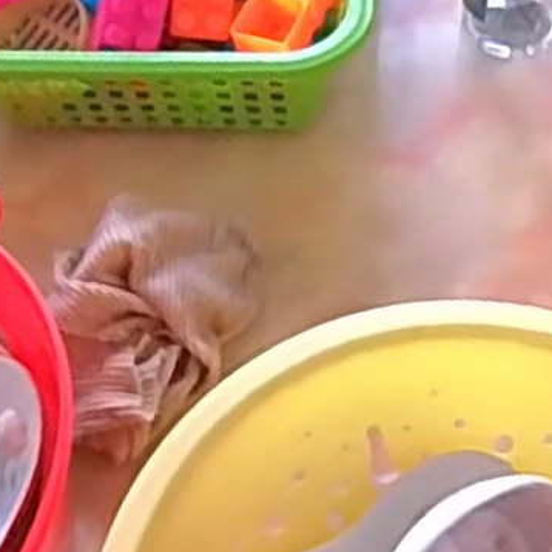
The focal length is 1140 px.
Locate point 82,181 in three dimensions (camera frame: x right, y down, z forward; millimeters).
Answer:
(-97, -48, 567)

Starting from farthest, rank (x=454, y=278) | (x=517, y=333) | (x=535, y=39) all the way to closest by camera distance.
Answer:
(x=535, y=39), (x=454, y=278), (x=517, y=333)

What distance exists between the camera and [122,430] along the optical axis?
0.466 metres

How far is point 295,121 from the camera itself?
555mm

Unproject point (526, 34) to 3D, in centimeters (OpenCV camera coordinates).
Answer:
(13.4, -12.9, 60.1)

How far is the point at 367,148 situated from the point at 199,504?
0.230 meters

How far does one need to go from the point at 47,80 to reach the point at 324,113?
5.76 inches

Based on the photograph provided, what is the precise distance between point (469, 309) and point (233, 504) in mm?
116

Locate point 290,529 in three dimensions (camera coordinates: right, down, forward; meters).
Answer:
(0.006, 0.097, 0.449)

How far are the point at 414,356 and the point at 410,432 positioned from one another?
31mm

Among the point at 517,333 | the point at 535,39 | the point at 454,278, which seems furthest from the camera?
the point at 535,39

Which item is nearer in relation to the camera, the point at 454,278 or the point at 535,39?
the point at 454,278

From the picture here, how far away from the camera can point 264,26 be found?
0.547 m

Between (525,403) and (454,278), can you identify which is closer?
(525,403)

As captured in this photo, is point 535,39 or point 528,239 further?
point 535,39

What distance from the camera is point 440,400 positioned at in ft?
1.495

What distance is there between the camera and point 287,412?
0.441m

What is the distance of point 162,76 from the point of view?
52.8cm

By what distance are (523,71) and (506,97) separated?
0.80 inches

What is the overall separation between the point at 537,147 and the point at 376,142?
0.263 ft

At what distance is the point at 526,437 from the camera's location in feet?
1.499

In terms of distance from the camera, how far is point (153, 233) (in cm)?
49.5

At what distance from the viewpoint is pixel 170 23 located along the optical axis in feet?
1.790
